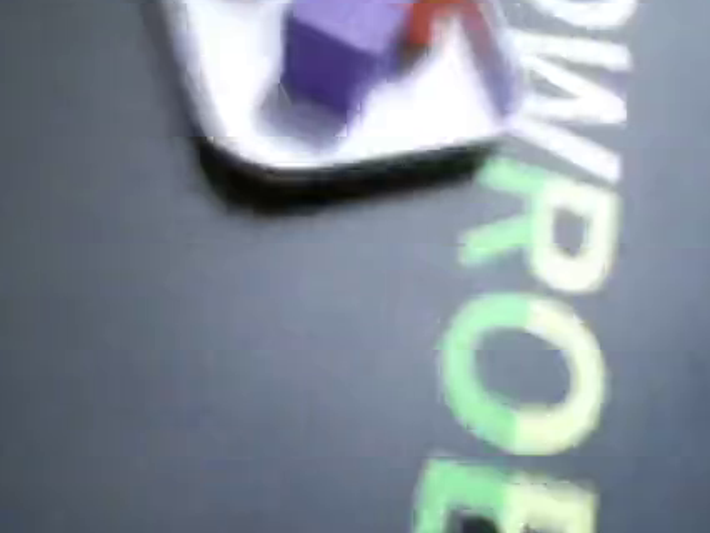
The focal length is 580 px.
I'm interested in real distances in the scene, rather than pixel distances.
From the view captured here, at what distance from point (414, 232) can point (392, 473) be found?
0.06 metres

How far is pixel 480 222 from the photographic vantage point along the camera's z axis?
157mm

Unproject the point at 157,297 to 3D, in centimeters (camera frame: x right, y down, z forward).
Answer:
(-4.4, 0.7, 13.2)

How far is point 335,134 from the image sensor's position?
158mm

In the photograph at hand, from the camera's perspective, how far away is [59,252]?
13.1 cm

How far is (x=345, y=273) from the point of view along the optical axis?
14.4cm

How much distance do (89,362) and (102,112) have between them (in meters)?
0.06

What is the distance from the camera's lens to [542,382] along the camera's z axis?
14.5 cm

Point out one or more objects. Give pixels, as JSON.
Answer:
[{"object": "tray", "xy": [335, 162]}]

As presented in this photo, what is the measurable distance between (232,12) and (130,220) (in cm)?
6.7

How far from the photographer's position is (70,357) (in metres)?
0.12

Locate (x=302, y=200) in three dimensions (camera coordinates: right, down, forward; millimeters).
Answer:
(-13, -17, 148)

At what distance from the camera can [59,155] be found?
137 mm

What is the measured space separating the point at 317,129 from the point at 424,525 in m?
0.10

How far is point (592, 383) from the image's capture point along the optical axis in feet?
0.48
